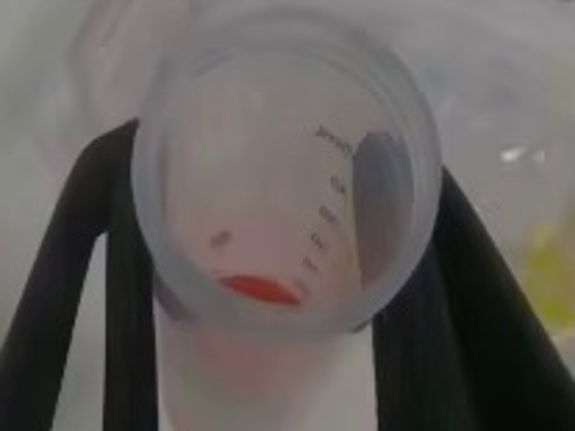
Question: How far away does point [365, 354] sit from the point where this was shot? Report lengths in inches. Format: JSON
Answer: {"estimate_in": 11}

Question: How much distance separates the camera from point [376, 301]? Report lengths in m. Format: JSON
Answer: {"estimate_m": 0.09}

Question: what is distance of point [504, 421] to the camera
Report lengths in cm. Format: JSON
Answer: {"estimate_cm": 9}

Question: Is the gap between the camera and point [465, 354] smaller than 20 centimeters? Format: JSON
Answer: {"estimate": true}

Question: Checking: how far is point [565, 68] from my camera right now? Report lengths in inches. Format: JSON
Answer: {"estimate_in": 12}

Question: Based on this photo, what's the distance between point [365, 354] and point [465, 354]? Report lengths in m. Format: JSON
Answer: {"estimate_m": 0.18}

